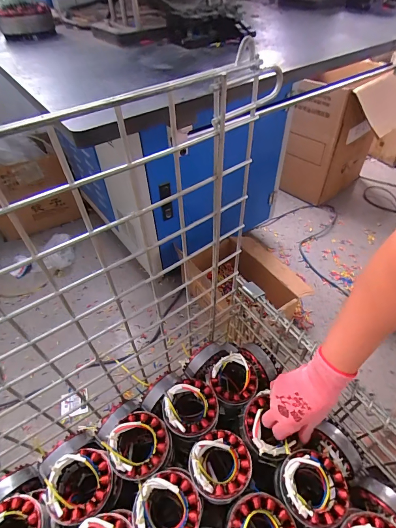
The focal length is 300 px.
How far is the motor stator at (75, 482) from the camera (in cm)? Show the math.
Opposite edges: (79, 449), (79, 523)
True span ≈ 10.4 cm
Span in pixels = 523 - 449 = 74 px
Distance from the camera = focal length × true span / span in pixels = 300 × 10.4 / 74 = 42.2 cm
